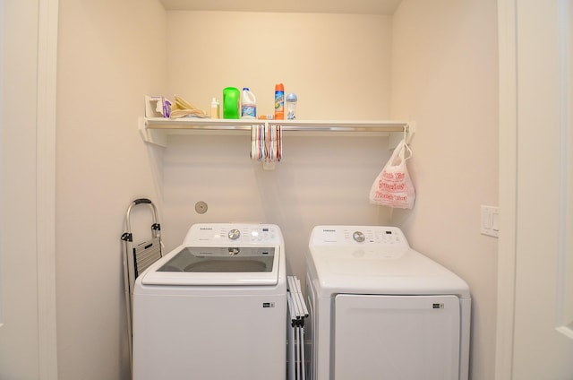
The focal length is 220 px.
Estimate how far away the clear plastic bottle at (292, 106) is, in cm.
161.5
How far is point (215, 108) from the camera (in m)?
1.677
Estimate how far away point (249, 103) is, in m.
1.621
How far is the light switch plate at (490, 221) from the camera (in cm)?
94.7
